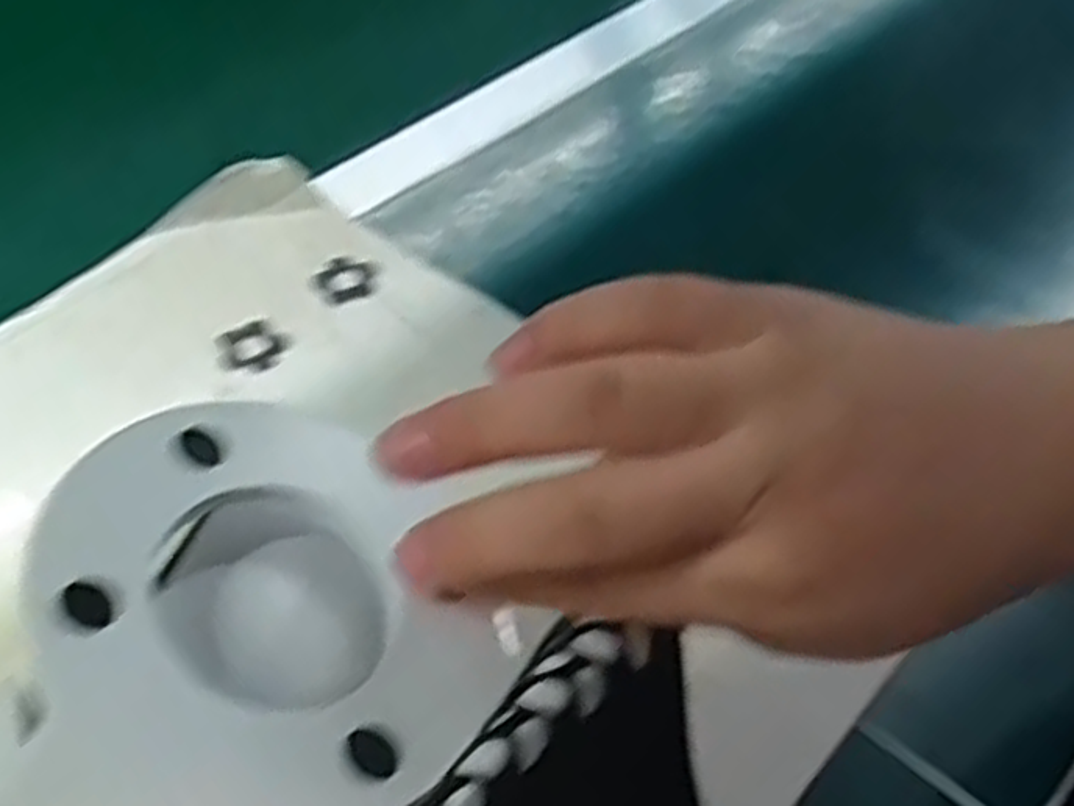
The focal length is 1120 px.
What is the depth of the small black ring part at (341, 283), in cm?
47.6
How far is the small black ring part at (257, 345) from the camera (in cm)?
45.4
